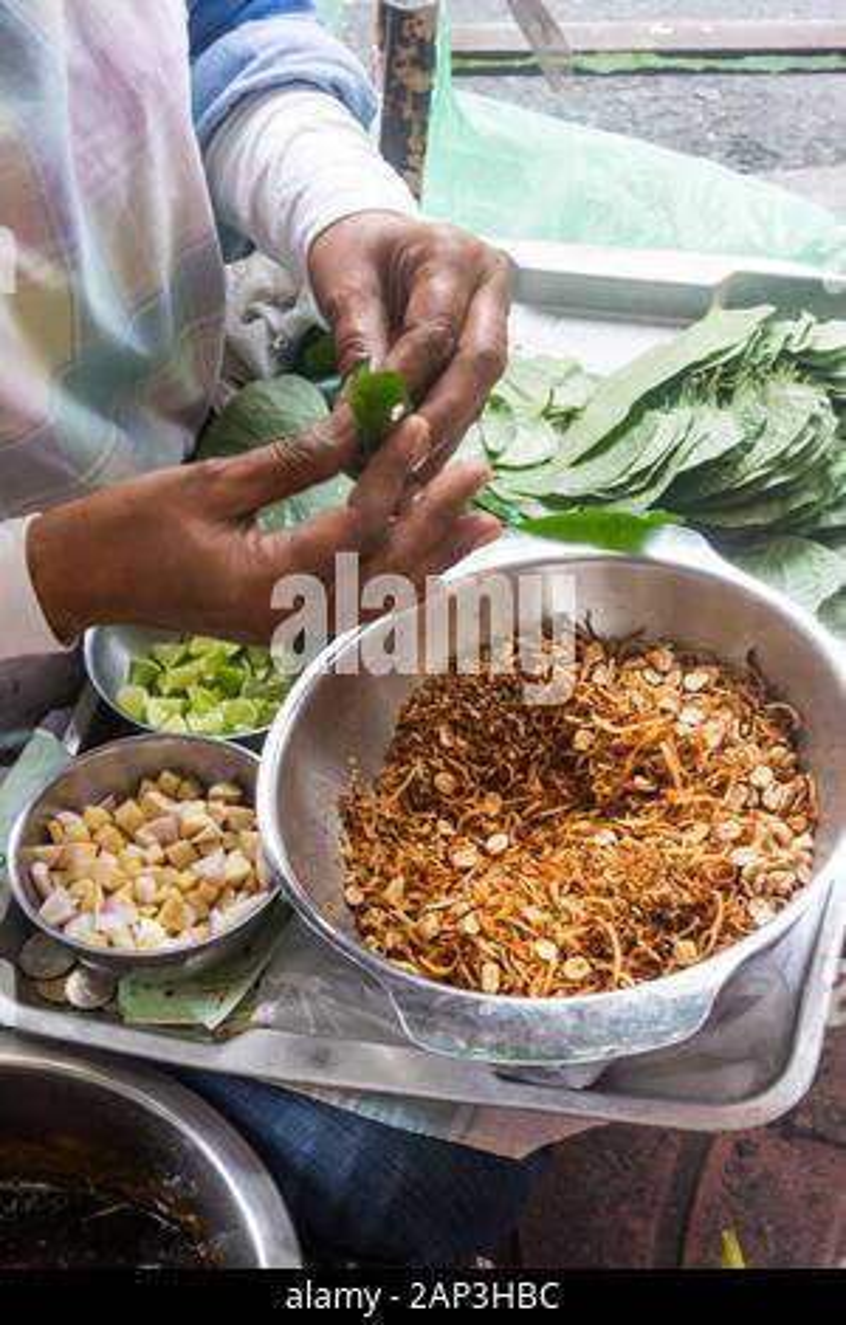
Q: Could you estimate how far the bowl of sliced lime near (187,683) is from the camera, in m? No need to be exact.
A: 0.96
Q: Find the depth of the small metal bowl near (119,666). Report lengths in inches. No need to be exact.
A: 38
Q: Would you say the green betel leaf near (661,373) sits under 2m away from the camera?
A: yes
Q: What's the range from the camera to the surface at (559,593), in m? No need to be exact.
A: 0.94
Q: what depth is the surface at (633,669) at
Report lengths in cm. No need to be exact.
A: 92
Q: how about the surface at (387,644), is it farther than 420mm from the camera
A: yes
